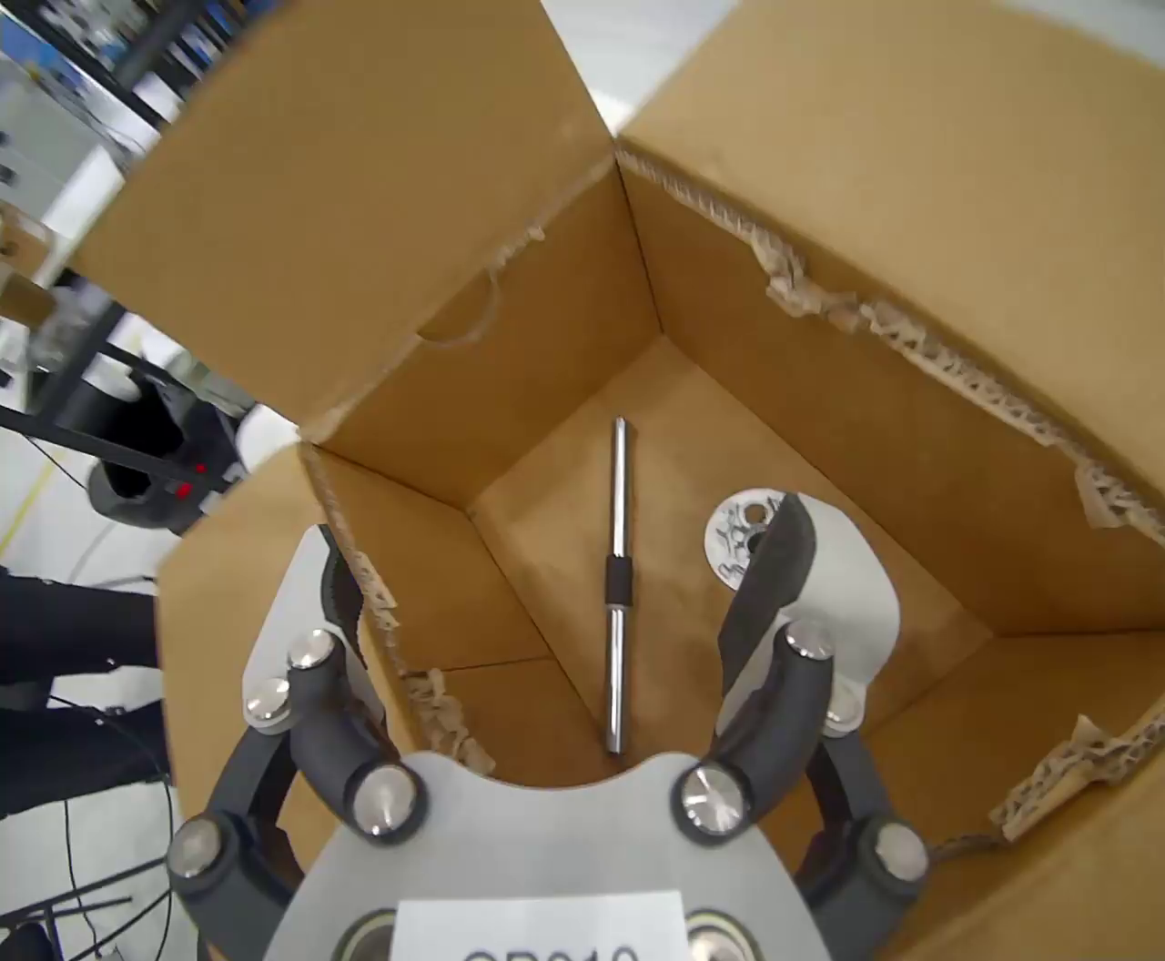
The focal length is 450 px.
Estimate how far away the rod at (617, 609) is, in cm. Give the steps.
Physical size ≈ 21.6 cm
Edges: (612, 753), (625, 419)
Apparent size = sqrt((625 - 612)^2 + (753 - 419)^2) = 334 px
Depth = focal length * physical size / apparent size = 450 * 21.6 / 334 = 29.1 cm
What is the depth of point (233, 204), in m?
0.182
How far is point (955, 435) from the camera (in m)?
0.151
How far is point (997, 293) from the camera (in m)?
0.129
